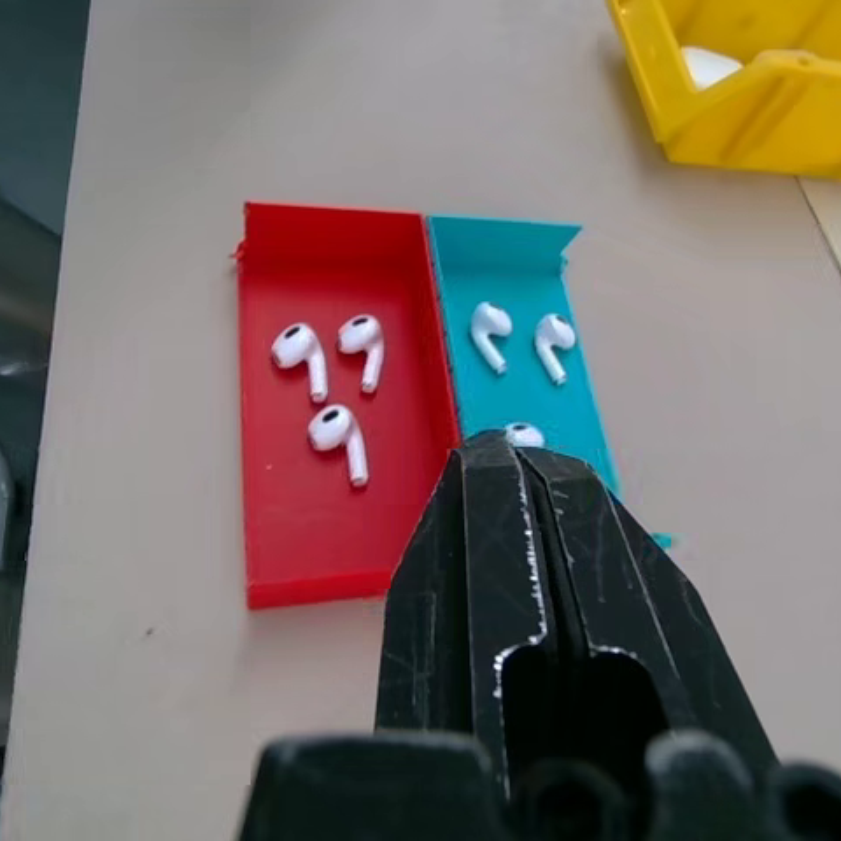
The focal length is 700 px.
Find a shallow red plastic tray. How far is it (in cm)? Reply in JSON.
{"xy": [325, 538], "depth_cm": 24.5}
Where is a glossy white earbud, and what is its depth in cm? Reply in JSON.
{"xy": [332, 428], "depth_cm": 25.5}
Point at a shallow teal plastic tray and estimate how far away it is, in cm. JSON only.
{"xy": [500, 261], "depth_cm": 31.7}
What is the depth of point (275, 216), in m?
0.27
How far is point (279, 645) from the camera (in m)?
0.23
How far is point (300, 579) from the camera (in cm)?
21.9
